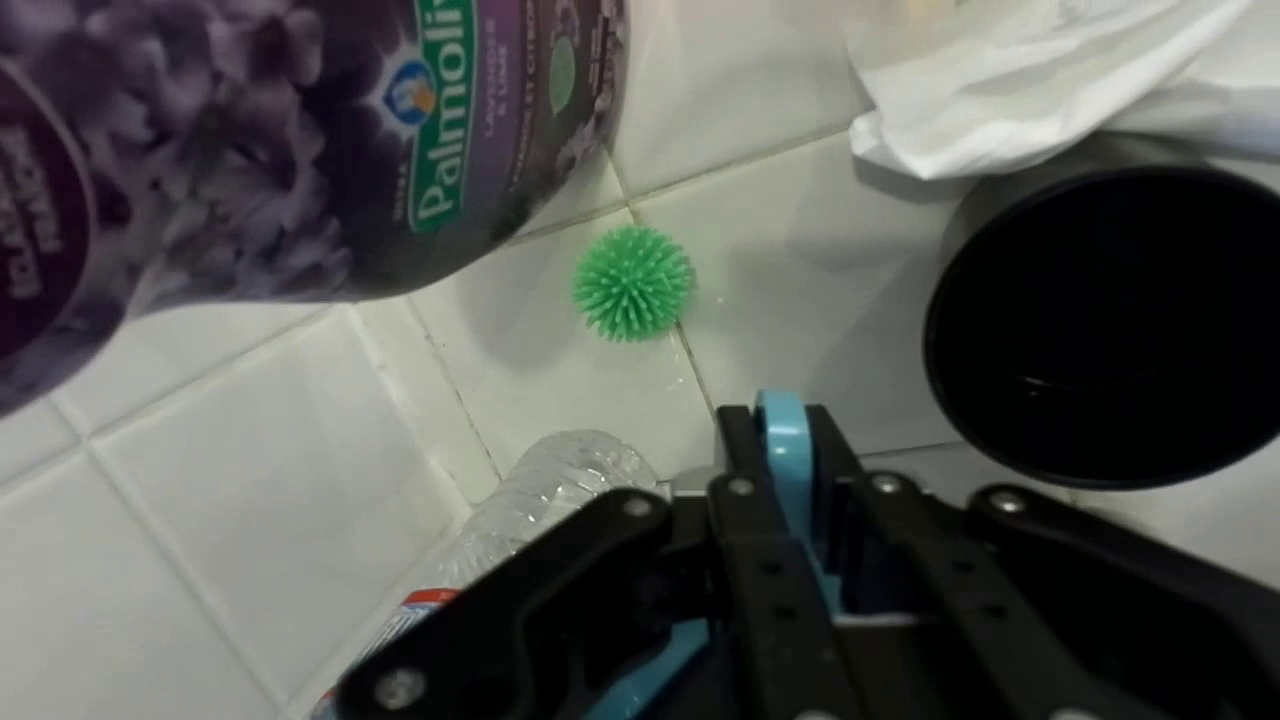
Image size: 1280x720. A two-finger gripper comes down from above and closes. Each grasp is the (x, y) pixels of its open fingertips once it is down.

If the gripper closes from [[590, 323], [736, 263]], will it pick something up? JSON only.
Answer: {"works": true}

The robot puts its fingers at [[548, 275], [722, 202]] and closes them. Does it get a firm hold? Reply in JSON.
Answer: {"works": false, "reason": "blocked"}

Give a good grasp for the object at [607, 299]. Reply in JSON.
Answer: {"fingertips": [[587, 339], [755, 264]]}

